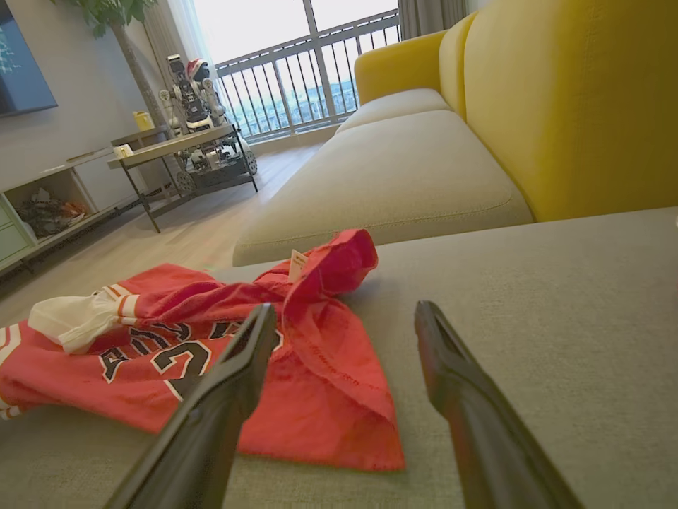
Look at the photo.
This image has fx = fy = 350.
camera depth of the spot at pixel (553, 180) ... 47.7 cm
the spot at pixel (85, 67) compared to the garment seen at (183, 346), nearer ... the garment seen at (183, 346)
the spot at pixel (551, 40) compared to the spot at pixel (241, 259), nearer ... the spot at pixel (551, 40)
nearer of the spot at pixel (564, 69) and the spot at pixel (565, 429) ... the spot at pixel (565, 429)
